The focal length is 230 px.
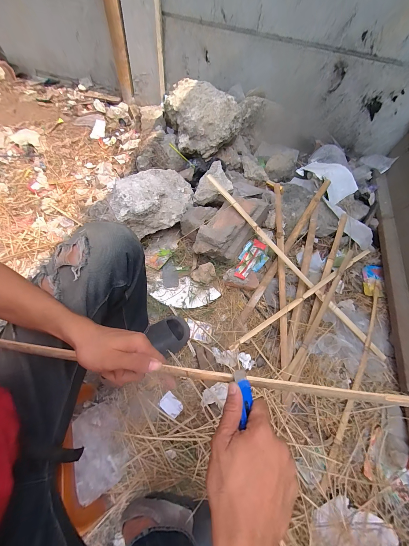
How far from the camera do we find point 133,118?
51.93 inches

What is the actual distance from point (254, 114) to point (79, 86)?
101.5 cm

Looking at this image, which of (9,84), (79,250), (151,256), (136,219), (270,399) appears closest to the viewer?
(79,250)

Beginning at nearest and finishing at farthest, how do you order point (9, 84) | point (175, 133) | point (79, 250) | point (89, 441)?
point (79, 250), point (89, 441), point (175, 133), point (9, 84)

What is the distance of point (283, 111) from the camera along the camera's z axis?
3.974 ft

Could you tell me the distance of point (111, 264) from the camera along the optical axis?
1.272 ft

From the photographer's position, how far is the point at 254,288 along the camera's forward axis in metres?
0.875

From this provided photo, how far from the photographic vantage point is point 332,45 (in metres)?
0.979

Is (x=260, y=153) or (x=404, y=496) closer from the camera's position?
(x=404, y=496)

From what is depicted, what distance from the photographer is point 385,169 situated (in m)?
1.140

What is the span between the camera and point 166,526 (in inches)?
18.69

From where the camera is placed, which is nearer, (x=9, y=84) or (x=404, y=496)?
(x=404, y=496)

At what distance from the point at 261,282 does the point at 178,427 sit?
556 millimetres

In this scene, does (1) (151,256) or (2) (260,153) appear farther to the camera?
(2) (260,153)

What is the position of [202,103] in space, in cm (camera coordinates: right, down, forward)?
(-0.7, -74.5, 99.1)

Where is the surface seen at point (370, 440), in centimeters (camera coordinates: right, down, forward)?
(49.0, 49.5, 66.7)

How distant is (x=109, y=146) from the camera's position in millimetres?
1205

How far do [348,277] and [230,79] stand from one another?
45.59 inches

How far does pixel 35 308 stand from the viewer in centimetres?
31.7

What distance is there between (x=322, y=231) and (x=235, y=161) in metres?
0.534

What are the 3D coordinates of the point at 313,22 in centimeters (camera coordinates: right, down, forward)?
(45.5, -104.7, 94.3)

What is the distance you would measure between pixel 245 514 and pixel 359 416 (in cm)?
68.9

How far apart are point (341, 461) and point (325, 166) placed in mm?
1191
